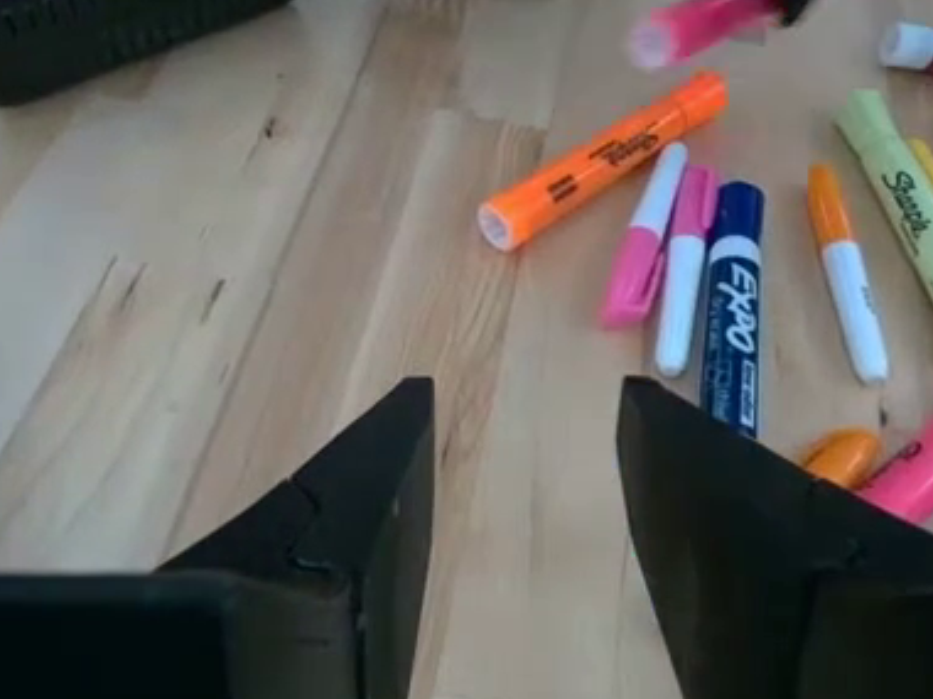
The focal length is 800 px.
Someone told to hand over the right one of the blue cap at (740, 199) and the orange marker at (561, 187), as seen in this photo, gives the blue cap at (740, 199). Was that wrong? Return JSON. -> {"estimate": "no"}
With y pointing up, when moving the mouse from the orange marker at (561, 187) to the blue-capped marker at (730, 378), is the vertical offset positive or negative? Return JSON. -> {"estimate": "negative"}
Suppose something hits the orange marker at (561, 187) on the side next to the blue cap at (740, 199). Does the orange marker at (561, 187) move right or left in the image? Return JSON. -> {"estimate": "left"}
